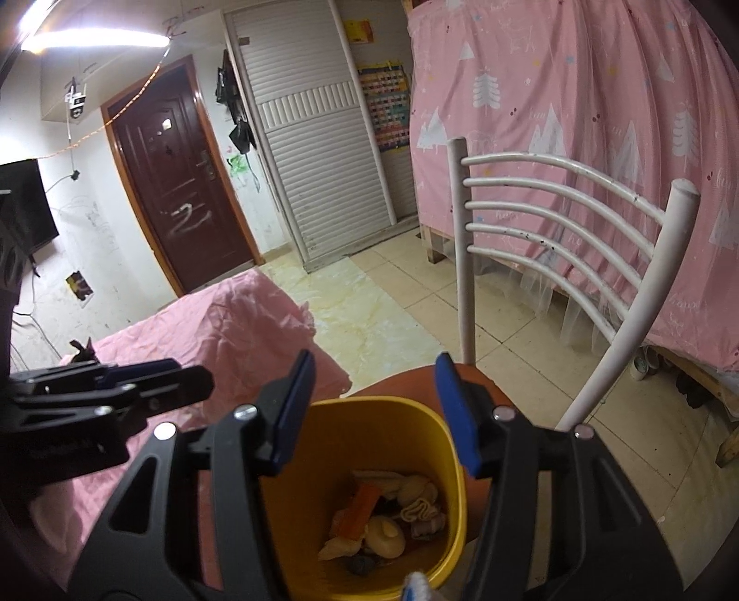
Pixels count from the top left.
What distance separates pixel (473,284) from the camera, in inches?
18.7
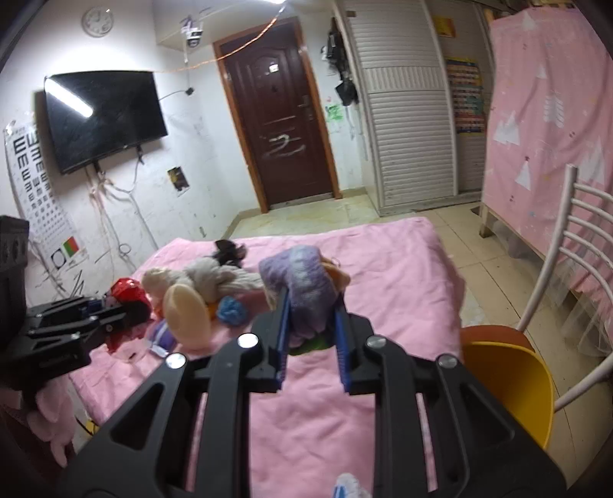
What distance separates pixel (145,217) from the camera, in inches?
46.8
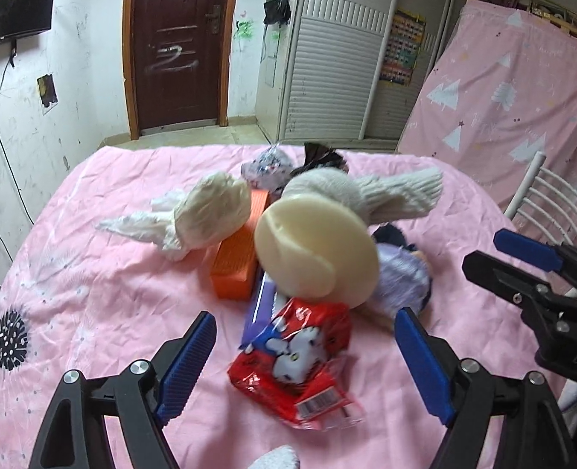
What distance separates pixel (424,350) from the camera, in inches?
3.0
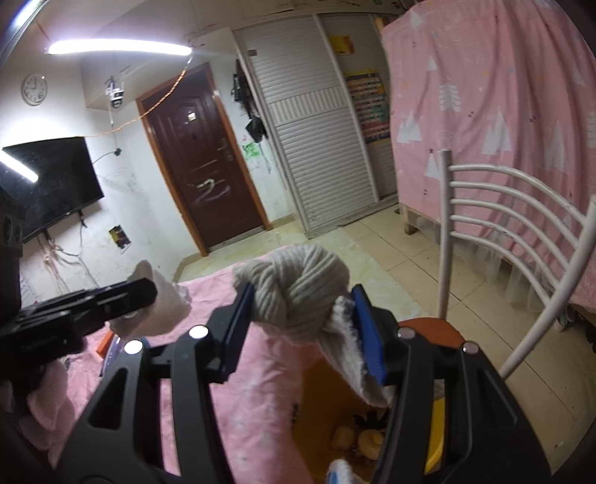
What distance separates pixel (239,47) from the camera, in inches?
52.5
